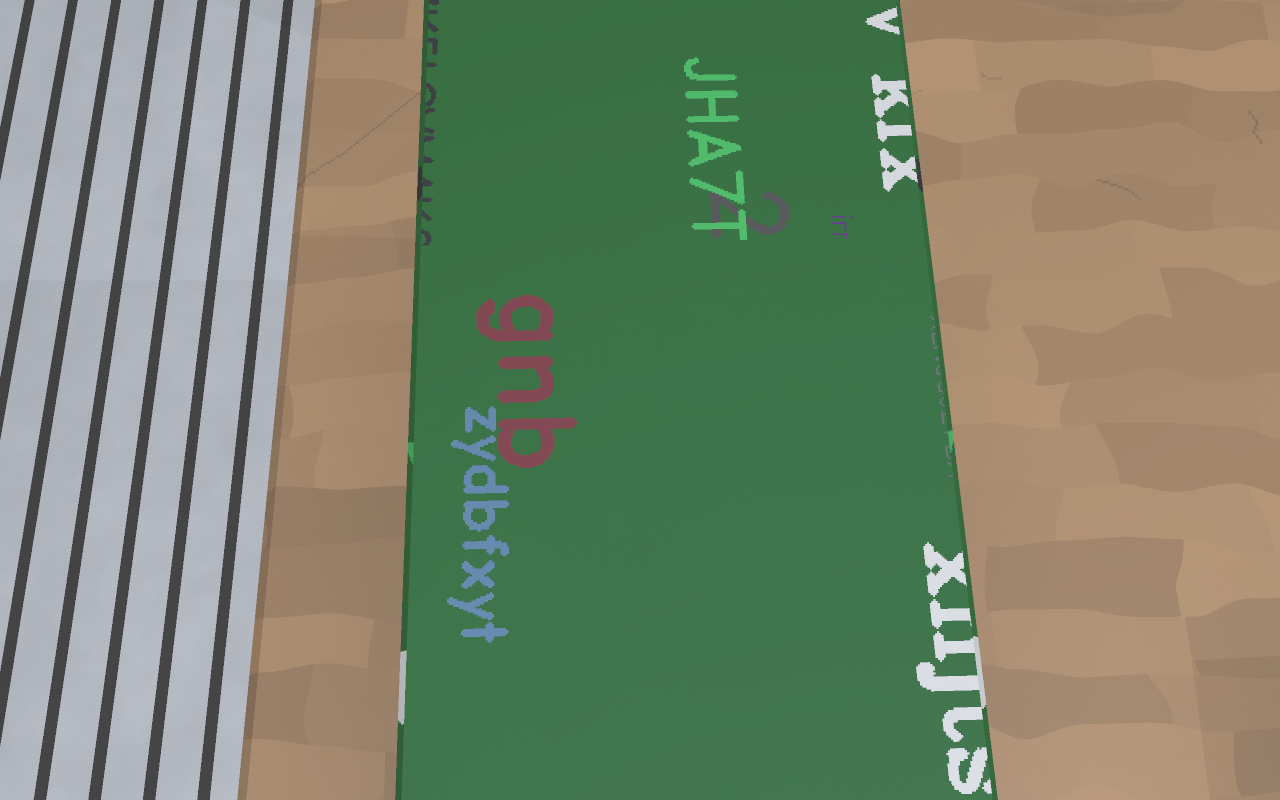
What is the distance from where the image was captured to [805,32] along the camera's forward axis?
185 mm

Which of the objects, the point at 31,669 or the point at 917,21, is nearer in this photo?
the point at 917,21

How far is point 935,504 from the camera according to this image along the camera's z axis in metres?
0.160

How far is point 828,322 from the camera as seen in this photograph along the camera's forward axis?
16.9cm

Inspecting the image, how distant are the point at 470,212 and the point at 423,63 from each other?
2.4cm

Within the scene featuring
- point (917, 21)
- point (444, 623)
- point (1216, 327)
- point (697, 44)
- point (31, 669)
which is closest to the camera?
point (444, 623)

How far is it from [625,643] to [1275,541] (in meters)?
0.145

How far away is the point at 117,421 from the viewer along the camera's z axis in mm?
977

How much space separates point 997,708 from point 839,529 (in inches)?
3.48

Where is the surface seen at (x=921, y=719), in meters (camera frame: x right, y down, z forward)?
(0.031, 0.035, 0.151)

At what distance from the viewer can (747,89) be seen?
0.181 m

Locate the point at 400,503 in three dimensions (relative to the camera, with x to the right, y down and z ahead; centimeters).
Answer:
(-4.2, 1.8, 24.2)

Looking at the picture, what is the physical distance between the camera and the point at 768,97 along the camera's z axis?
7.11 inches

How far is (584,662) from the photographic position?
152mm

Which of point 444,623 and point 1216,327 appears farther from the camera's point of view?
point 1216,327

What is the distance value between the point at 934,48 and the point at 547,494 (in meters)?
0.163

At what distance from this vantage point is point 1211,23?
0.284 meters

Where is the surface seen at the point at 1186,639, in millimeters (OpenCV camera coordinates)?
(94, 41, 235)

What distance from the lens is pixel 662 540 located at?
0.518 feet

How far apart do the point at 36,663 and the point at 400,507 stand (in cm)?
77.7

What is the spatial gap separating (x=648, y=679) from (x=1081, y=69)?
184mm

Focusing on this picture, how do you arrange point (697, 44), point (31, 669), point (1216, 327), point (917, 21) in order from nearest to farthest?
1. point (697, 44)
2. point (1216, 327)
3. point (917, 21)
4. point (31, 669)

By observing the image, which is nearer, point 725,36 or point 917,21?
point 725,36
